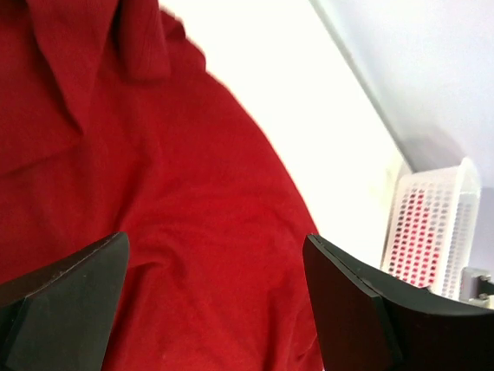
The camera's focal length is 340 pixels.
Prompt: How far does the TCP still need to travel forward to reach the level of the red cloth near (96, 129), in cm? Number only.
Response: 8

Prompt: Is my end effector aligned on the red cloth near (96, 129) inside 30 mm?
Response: nope

